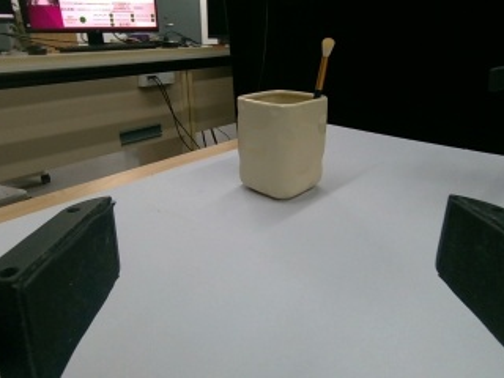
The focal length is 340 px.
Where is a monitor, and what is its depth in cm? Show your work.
Location: (93, 18)
Opposite edges: (24, 22), (158, 22)
Apparent size = 158 - 24 = 134 px
Real size: about 60.0 cm
Depth = focal length * real size / apparent size = 340 * 60.0 / 134 = 152.2 cm
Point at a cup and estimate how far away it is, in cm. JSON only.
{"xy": [282, 115], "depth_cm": 34.0}
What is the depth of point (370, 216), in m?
0.350
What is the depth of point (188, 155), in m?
0.607
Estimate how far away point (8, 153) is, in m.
1.229
